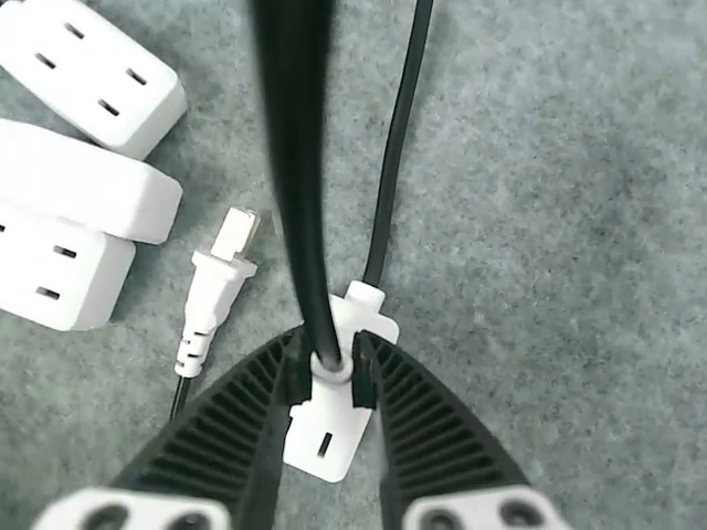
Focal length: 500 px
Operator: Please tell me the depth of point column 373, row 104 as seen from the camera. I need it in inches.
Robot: ~6.6 in
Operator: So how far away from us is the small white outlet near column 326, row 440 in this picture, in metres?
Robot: ~0.153 m
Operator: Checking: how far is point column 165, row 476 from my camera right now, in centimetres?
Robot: ~8.1 cm
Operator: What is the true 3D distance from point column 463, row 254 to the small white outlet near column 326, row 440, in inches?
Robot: ~2.9 in
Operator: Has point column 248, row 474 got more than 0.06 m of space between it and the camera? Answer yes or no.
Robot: Yes
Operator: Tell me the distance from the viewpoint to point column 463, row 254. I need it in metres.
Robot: ~0.167 m
